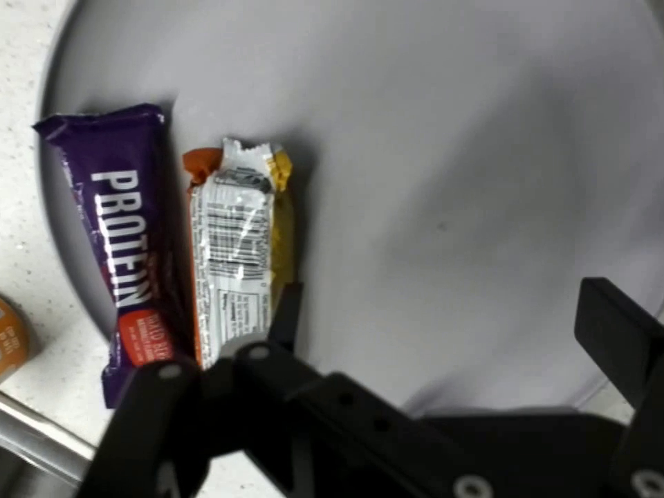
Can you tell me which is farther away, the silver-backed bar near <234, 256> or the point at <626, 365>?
The silver-backed bar near <234, 256>
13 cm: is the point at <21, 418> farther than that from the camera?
Yes
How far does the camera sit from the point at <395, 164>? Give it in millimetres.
Roughly 206 mm
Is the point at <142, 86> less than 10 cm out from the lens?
No
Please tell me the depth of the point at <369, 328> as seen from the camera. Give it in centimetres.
Roughly 24.1 cm
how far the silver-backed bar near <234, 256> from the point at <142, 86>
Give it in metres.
Roughly 0.081 m
